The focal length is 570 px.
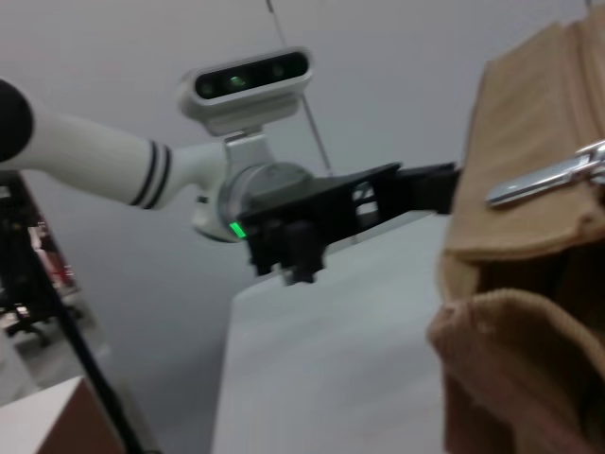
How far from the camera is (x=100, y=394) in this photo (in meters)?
1.625

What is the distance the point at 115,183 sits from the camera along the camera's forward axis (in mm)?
461

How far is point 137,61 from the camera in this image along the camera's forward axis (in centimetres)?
74.1

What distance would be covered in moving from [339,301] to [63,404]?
922mm

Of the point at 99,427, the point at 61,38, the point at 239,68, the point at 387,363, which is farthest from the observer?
the point at 99,427

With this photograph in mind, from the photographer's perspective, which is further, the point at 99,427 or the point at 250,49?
the point at 99,427

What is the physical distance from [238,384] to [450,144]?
1.473 ft

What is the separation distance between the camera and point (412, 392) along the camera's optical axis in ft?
1.416

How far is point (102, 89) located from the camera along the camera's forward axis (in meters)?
0.746

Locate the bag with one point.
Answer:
(529,284)

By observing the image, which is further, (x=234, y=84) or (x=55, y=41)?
(x=55, y=41)

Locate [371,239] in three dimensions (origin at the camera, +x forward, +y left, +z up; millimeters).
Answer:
(807, -88, -16)

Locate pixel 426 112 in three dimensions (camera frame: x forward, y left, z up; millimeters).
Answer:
(783, -161, 159)

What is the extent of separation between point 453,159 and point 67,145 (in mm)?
532

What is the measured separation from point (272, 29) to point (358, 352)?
1.448 ft

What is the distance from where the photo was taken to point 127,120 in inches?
29.80

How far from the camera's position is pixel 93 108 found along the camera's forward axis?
750 millimetres

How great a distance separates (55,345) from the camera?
3.454 metres
